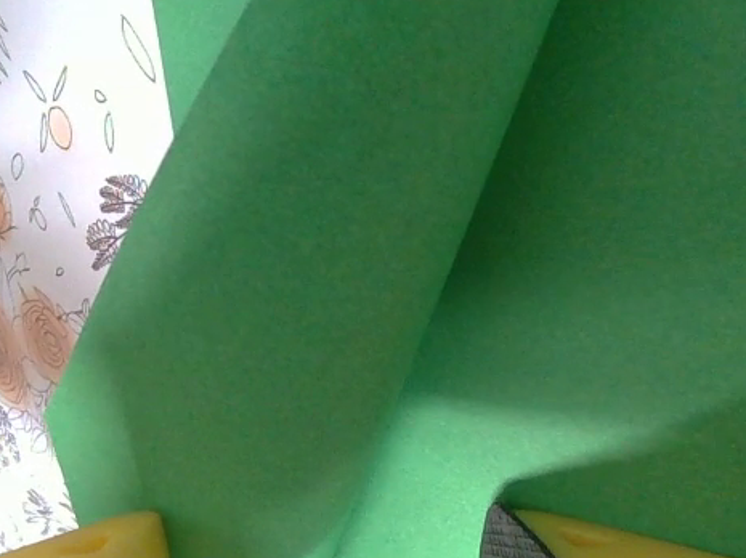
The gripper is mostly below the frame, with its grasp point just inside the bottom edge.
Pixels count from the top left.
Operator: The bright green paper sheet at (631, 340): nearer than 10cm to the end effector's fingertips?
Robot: Yep
